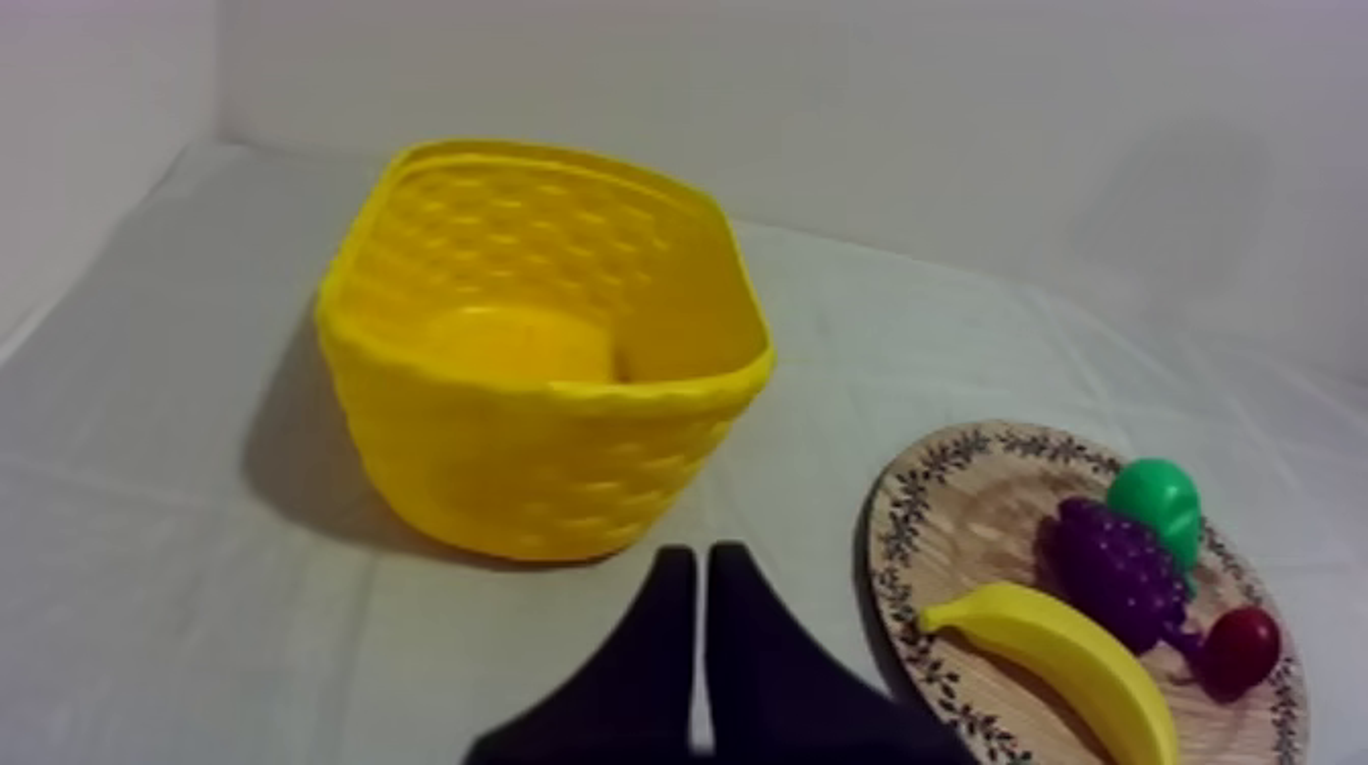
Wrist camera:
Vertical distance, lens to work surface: 285mm
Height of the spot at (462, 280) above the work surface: 25mm
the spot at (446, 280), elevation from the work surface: 27mm
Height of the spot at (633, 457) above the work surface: 79mm
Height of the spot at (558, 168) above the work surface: 102mm
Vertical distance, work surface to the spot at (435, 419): 90mm
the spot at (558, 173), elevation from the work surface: 98mm
